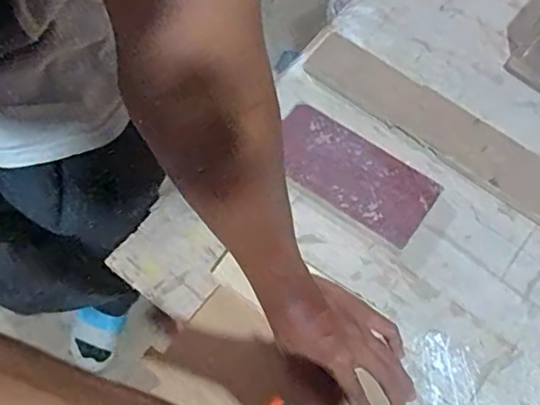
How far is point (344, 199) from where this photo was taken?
61.0 cm

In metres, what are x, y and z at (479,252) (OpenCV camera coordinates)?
(0.226, 0.054, 0.598)

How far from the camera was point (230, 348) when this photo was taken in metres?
0.56

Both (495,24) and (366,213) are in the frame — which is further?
(495,24)

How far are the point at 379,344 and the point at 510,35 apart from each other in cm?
44.0

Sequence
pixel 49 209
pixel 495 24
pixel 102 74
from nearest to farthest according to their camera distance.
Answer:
1. pixel 102 74
2. pixel 49 209
3. pixel 495 24

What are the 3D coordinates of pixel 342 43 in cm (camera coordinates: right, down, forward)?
(9.0, -19.6, 70.2)

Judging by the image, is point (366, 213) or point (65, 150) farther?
point (366, 213)

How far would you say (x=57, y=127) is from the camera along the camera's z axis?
487mm

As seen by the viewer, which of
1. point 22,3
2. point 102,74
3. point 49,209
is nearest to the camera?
point 22,3

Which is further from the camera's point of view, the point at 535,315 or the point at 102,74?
the point at 535,315

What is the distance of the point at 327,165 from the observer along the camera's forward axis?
624mm

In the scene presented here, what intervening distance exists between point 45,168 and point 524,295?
494 mm

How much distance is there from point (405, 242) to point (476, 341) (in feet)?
0.40

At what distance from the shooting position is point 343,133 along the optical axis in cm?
64.4

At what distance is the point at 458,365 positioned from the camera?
1.811ft

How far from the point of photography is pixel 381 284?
1.939 ft

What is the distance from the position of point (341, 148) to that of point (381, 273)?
0.14 metres

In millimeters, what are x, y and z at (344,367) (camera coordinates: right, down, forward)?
(66, 146, 499)

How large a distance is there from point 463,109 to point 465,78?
63mm

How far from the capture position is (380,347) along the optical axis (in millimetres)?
517

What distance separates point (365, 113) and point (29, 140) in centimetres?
36.7

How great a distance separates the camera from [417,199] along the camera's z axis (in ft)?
1.99
